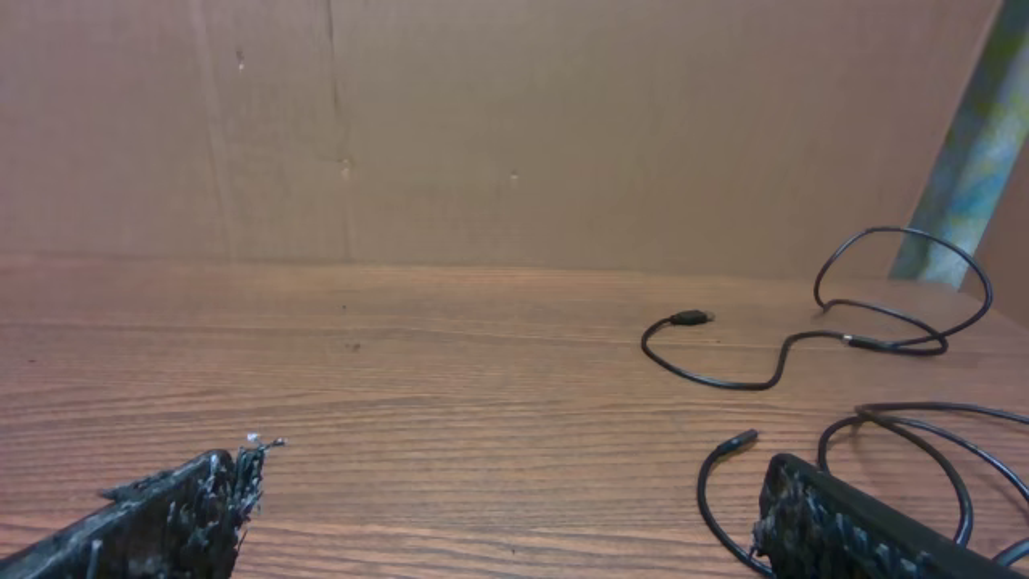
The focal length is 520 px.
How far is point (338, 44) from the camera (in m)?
0.536
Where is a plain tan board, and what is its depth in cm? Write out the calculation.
Position in the image: (687, 135)
Edges: (349, 137), (941, 137)
Apparent span = 941 - 349 = 592 px
Physical span ≈ 64.8 cm
Depth = focal length * physical span / apparent span = 520 * 64.8 / 592 = 56.9 cm
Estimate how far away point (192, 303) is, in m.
0.531
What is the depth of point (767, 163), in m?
0.579
